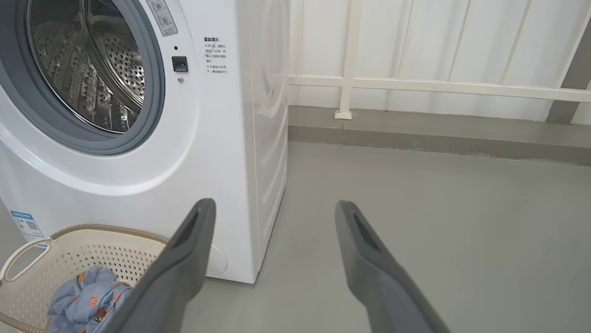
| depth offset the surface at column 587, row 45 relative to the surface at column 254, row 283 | 454 millimeters. |
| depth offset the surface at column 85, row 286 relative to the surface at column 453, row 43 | -561 millimeters. |
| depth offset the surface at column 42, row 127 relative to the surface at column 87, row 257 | -94 millimeters. |
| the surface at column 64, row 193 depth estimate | 540 millimeters. |
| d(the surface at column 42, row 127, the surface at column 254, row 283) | 492 millimeters. |
